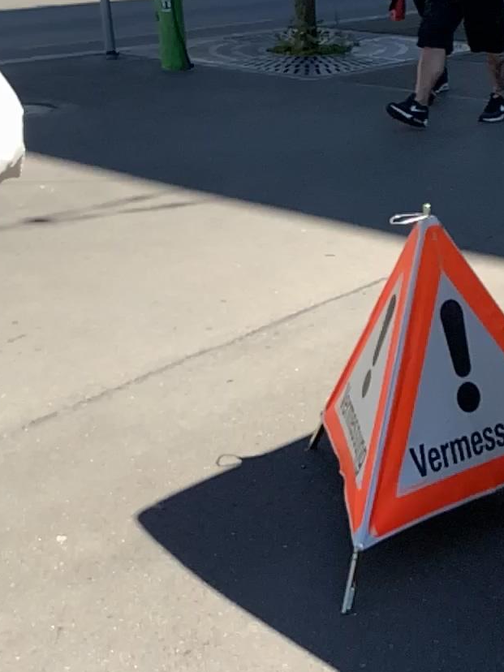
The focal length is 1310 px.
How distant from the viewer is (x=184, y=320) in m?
4.03

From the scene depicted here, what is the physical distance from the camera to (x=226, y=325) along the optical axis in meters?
3.97

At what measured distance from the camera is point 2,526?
9.77 feet

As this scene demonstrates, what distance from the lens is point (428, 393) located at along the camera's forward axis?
278 centimetres

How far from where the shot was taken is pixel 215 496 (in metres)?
3.04

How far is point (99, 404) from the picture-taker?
3.55 meters

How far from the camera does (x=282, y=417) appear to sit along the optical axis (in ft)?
11.2

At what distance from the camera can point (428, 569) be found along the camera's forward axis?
2664 millimetres

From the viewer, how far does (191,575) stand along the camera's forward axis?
2.71m
